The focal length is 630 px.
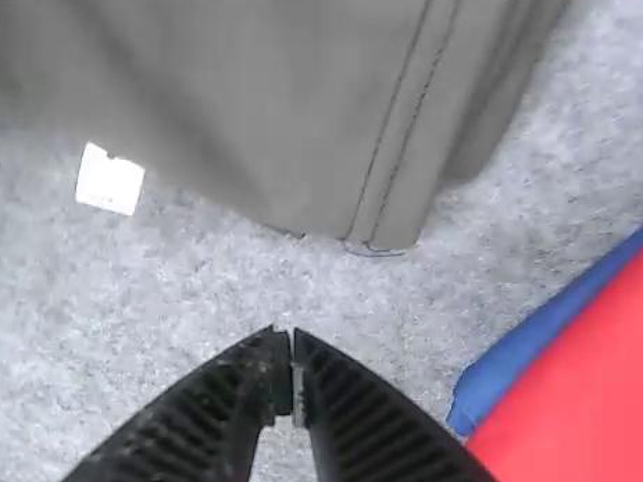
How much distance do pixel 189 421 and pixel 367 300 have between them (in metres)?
0.100

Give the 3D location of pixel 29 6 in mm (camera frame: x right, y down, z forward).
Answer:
(-74, -59, 163)

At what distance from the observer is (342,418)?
0.107 metres

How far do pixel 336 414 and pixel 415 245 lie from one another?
8.8 cm

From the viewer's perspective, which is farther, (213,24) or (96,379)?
(96,379)

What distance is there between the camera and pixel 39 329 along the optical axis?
0.678ft

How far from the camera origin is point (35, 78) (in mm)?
172

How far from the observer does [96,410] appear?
219mm

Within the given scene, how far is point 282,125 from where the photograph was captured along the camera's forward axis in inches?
6.85

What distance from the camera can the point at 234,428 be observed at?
0.102 m

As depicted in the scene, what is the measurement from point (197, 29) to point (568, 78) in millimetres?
96

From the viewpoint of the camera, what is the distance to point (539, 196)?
0.179m

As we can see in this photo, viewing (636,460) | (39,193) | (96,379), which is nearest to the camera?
(636,460)

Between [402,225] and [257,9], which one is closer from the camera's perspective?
[257,9]

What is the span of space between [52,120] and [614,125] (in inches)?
6.01

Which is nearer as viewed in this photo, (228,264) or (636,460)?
(636,460)

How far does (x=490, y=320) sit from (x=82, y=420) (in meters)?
0.145

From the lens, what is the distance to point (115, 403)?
218 mm

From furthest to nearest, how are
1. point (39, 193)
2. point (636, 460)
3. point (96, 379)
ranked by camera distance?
1. point (96, 379)
2. point (39, 193)
3. point (636, 460)

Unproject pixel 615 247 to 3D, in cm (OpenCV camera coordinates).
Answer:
(8.5, 0.2, 18.3)

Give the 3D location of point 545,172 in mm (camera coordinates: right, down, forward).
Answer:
(62, -19, 176)

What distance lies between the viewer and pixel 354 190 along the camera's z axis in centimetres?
18.1

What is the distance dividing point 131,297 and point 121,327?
1.2 cm
